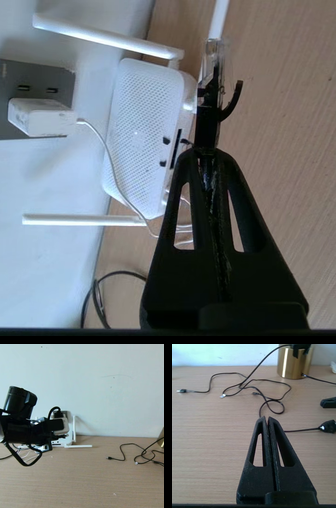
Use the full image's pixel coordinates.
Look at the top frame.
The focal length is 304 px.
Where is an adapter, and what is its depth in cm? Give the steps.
Position in the image: (40, 118)
Opposite edges: (7, 117), (77, 119)
Size in the image = √((77 − 7)² + (119 − 117)²) = 70 px
Real size ≈ 7.1 cm
Depth = focal length × real size / size in the image = 304 × 7.1 / 70 = 30.8 cm
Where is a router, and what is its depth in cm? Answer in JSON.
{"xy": [143, 135], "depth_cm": 39.3}
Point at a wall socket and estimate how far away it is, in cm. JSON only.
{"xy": [20, 84], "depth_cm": 31.9}
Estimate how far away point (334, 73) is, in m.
0.28
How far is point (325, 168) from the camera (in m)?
0.30
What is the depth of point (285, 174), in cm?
32.8
